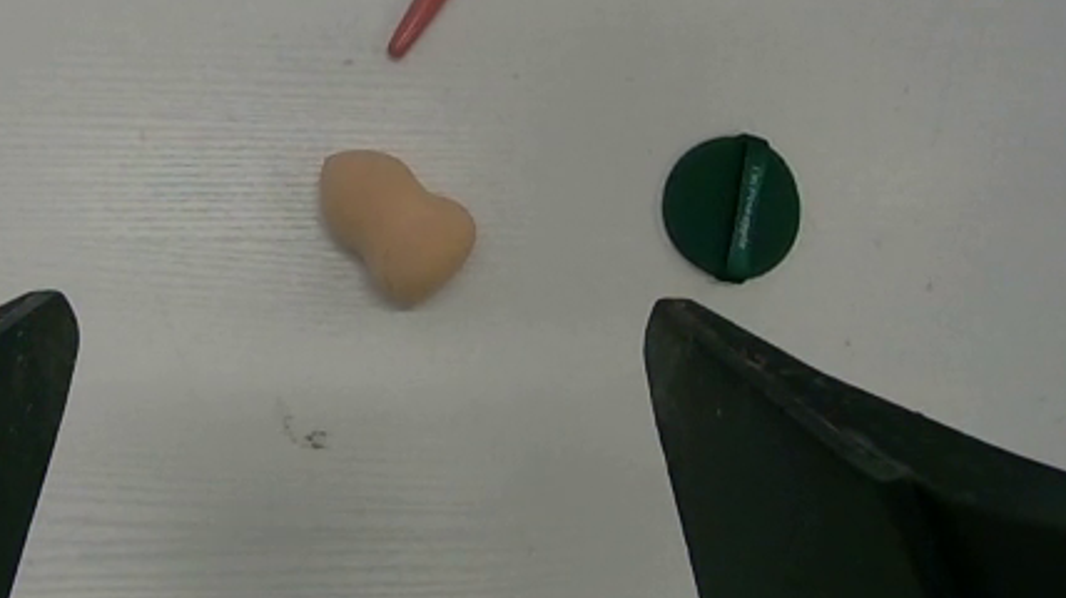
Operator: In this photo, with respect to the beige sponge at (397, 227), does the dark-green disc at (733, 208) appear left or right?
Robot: Right.
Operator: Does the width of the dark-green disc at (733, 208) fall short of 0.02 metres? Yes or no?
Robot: No.
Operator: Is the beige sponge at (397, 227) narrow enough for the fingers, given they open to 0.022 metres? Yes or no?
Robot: No.
